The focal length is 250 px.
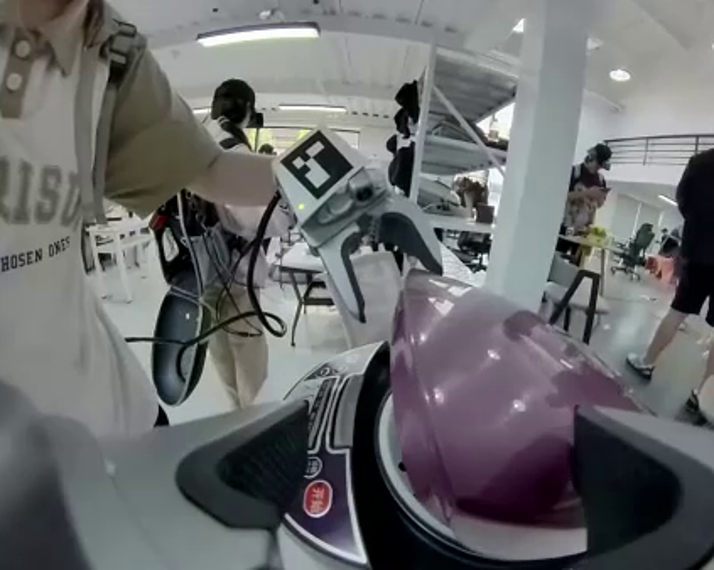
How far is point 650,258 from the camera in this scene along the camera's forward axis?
3153 millimetres

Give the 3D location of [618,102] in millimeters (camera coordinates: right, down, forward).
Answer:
(6469, -5121, 3452)

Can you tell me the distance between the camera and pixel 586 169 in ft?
5.219

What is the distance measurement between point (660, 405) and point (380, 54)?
14.314 feet

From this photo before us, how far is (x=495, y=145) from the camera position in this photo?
3.934ft

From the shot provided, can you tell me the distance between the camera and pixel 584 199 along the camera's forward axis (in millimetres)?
1629

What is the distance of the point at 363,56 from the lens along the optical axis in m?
2.666

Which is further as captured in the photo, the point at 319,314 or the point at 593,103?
the point at 593,103

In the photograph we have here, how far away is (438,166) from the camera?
1888 millimetres

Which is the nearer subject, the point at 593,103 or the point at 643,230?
the point at 643,230

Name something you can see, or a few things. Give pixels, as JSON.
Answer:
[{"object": "lid", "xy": [488, 398]}]

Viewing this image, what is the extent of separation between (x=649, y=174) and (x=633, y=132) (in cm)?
128.5

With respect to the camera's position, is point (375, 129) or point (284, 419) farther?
point (375, 129)

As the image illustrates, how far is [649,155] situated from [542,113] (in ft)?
22.409

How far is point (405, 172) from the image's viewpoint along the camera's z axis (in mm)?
1160

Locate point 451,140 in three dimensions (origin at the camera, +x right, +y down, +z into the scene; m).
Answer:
(0.422, -0.711, 1.072)

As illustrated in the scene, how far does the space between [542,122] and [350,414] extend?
4.024 feet

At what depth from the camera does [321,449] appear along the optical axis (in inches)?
6.70
